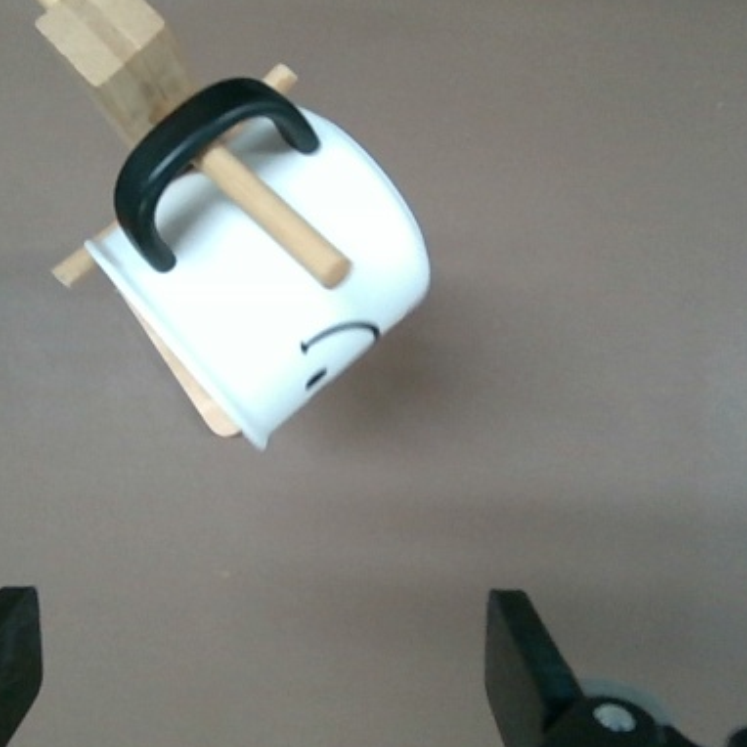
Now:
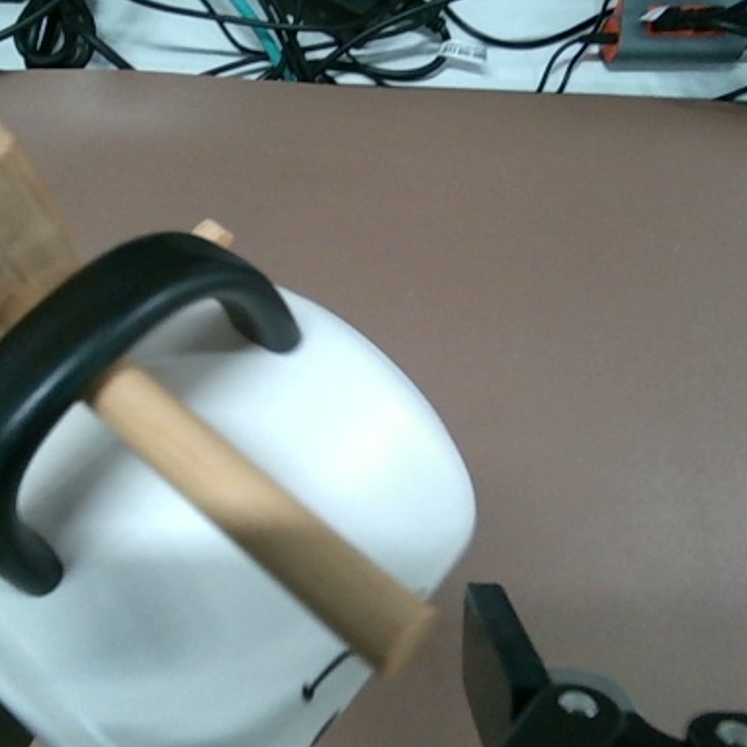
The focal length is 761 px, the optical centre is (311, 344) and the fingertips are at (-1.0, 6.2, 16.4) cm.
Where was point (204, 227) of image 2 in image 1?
[276, 71]
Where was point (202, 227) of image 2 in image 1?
[274, 71]
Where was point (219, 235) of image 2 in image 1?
[285, 78]
